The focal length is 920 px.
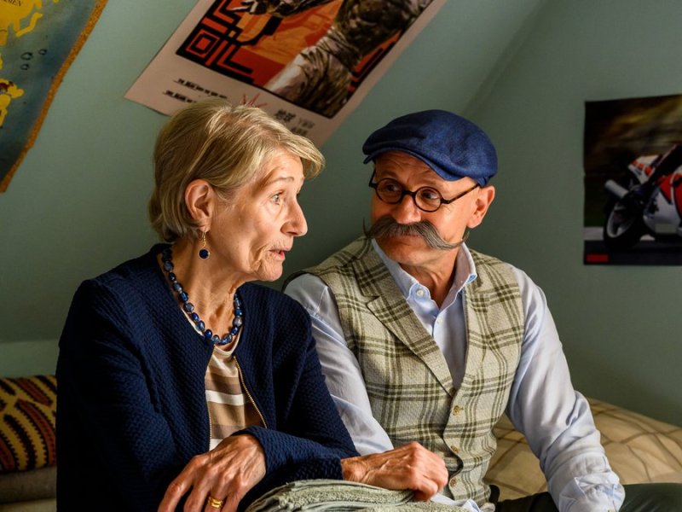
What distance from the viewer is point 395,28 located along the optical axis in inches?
97.4

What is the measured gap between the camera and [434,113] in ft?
6.75

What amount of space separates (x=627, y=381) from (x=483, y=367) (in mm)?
944

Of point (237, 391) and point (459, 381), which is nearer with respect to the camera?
point (237, 391)

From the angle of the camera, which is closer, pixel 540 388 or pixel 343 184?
pixel 540 388

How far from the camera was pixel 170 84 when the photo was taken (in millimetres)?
2158

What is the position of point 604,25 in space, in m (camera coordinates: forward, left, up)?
(2.76, -0.79, 0.69)

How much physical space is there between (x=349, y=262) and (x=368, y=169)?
854mm

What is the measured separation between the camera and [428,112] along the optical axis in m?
2.06

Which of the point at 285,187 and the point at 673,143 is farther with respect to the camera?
the point at 673,143

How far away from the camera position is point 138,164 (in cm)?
228

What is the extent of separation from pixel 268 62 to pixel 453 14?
64 cm

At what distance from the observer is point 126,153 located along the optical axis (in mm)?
2236

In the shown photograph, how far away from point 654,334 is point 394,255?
1074 millimetres

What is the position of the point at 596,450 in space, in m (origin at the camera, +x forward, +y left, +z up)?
(2.00, -0.55, -0.42)

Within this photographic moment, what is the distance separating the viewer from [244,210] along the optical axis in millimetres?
1607

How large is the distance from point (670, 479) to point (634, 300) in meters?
0.56

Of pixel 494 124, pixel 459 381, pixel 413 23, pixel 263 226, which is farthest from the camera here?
pixel 494 124

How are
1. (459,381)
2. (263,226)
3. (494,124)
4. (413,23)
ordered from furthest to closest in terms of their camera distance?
1. (494,124)
2. (413,23)
3. (459,381)
4. (263,226)

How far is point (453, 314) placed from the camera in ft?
6.76

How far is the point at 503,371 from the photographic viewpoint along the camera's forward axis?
2.03 metres

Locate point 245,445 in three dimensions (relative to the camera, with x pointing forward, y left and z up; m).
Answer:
(1.41, 0.15, -0.29)

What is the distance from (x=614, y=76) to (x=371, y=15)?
83 cm
